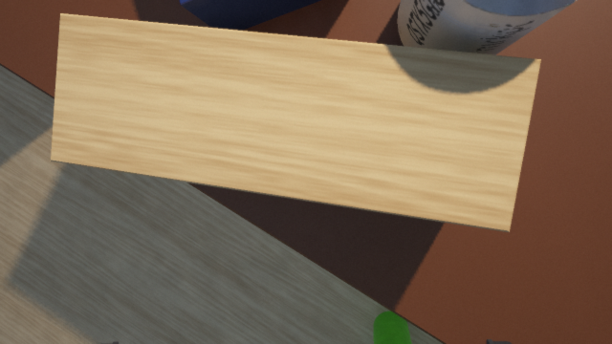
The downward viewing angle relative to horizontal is 80°.
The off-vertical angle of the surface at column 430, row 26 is 0°.
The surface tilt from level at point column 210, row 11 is 90°.
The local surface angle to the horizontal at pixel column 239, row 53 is 0°.
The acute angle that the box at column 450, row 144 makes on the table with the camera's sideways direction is 7°.
